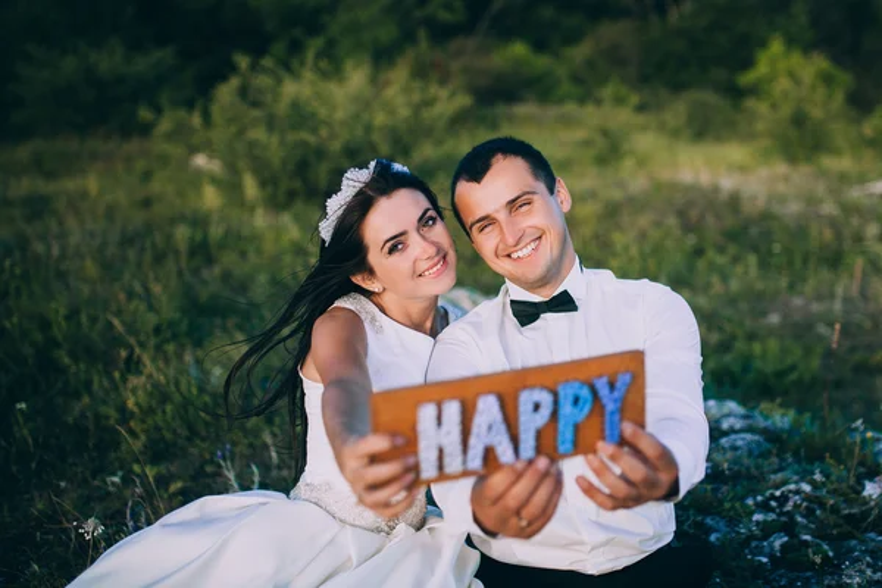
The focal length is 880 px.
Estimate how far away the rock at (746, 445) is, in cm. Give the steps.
Edge pixels: (717, 442), (769, 445)
Real size: about 26.2 cm
Size in pixels = sqrt((769 - 717)^2 + (445 - 442)^2) = 52 px
Distance = focal length * real size / size in pixels = 880 * 26.2 / 52 = 443.4 cm
